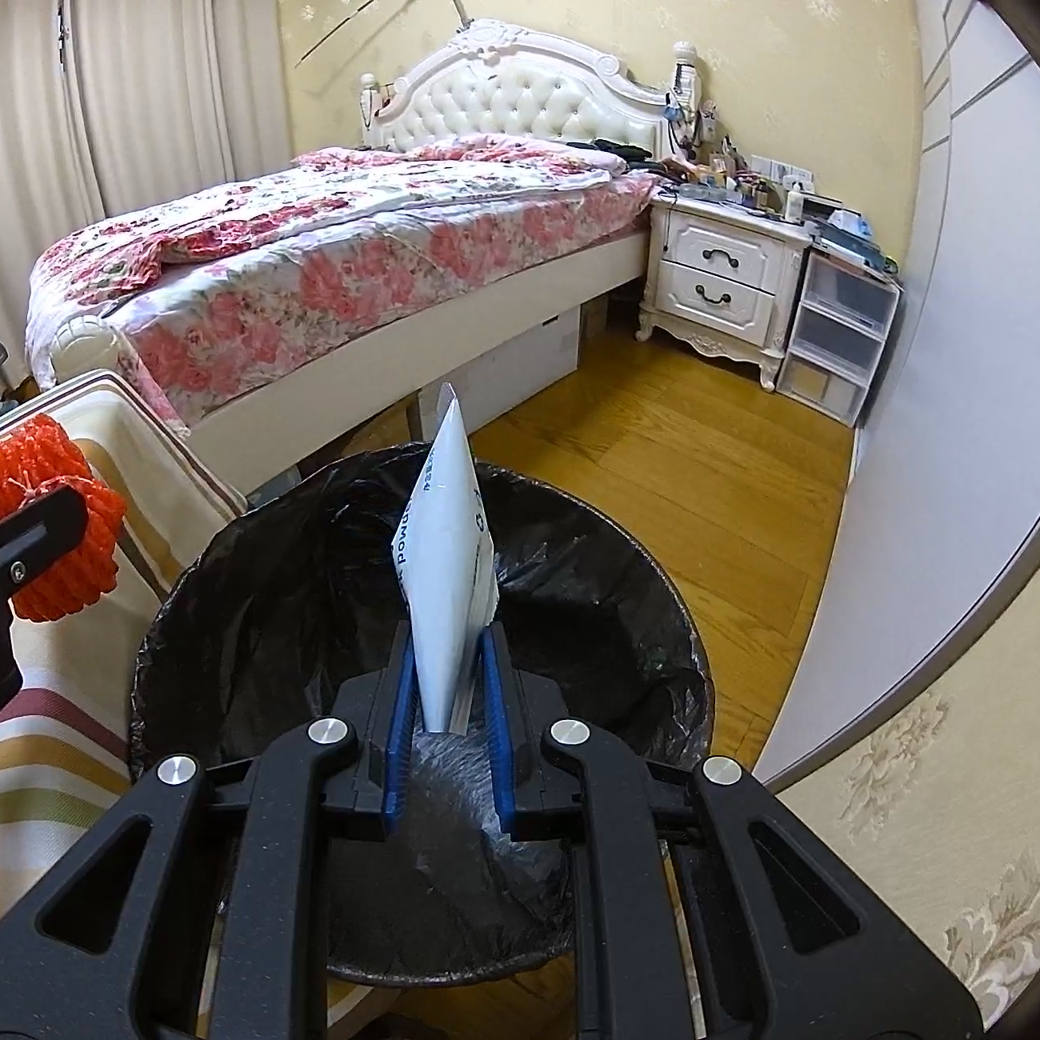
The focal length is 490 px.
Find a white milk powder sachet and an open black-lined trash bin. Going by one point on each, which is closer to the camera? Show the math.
White milk powder sachet: at (446, 551), depth: about 11.3 cm
Open black-lined trash bin: at (610, 560), depth: about 24.6 cm
Comparison: 11.3 < 24.6
Closer: white milk powder sachet
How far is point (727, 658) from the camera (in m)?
0.760
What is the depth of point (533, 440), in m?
1.230
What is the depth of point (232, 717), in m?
0.249
